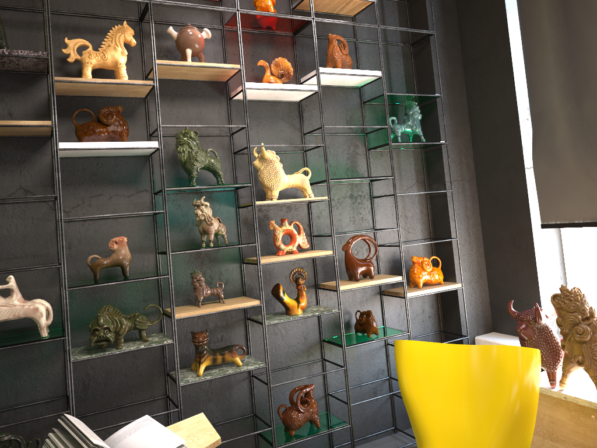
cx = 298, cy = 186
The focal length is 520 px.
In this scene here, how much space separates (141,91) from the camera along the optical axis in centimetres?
284

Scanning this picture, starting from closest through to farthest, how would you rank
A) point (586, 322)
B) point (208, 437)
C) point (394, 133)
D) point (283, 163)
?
1. point (208, 437)
2. point (586, 322)
3. point (283, 163)
4. point (394, 133)

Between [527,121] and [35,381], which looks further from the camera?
[527,121]

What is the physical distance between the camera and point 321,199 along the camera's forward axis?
3.11 meters

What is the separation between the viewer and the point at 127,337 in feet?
9.17

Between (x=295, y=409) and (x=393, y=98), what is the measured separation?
211 cm

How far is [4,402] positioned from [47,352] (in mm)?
282

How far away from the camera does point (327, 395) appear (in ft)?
10.8

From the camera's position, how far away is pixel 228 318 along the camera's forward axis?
3.06 metres

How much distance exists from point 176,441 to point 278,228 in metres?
1.31

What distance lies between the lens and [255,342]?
3.12 meters

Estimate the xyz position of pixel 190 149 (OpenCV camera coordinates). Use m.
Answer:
(-0.59, -0.20, 2.84)

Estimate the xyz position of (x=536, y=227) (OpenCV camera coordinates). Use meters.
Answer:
(1.59, 0.27, 3.43)

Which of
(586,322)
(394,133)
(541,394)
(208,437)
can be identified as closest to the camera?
(208,437)

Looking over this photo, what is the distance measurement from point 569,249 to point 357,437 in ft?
6.22

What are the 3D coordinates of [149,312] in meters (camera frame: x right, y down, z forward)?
(-0.83, 0.70, 2.86)

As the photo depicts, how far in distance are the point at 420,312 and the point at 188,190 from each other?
6.21 feet

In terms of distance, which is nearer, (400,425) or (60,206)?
(60,206)

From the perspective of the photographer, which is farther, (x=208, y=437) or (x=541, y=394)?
(x=541, y=394)

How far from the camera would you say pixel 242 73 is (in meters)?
2.96

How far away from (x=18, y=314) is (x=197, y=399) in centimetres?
109

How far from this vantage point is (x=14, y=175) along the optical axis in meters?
2.63

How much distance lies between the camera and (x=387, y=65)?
3788mm
